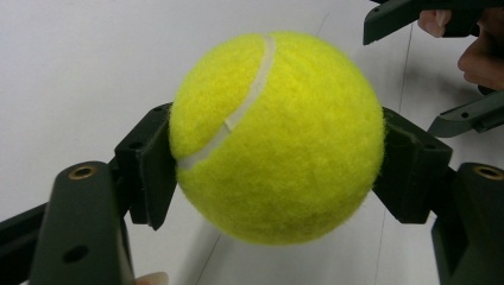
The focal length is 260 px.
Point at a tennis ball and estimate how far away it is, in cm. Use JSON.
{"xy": [277, 134], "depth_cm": 6.1}
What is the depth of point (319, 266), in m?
0.148
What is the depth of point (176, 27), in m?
0.237
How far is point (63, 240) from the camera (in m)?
0.050
